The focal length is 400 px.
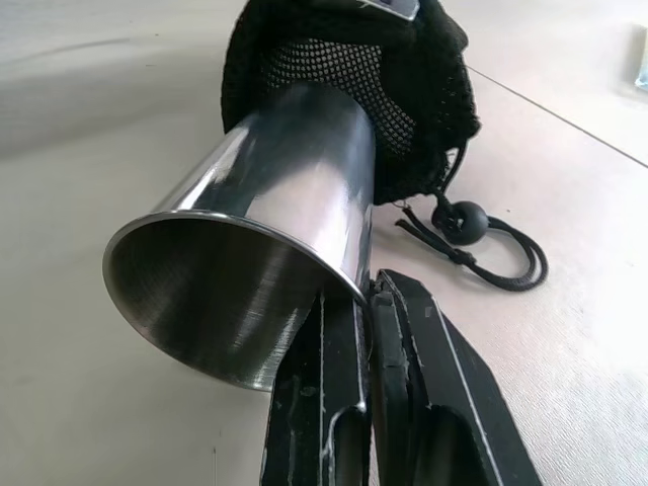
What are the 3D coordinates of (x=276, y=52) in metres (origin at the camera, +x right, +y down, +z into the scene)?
(-0.014, -0.063, 0.131)

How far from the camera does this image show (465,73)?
12.2 cm

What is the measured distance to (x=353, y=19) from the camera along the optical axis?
4.48 inches

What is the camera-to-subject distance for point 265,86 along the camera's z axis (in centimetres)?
13.4

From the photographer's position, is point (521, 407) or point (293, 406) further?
point (521, 407)

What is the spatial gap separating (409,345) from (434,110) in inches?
3.57

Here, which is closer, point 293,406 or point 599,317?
point 293,406

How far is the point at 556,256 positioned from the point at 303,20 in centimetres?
12.5

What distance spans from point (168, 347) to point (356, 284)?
0.165 ft

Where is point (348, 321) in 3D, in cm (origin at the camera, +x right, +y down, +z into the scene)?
(0.5, 1.4, 7.0)

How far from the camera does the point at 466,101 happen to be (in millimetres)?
125

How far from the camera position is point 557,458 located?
10.5cm

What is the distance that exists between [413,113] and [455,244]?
0.171 ft

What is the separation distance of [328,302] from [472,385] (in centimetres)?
2.8

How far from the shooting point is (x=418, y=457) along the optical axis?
0.06 metres

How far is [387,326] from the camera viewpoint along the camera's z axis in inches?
2.80

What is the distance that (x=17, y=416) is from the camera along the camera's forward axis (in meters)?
0.09

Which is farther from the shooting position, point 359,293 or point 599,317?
point 599,317

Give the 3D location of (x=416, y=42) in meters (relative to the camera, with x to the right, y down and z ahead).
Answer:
(0.029, -0.060, 0.118)

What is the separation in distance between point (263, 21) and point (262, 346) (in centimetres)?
9.3

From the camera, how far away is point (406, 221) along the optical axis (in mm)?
157
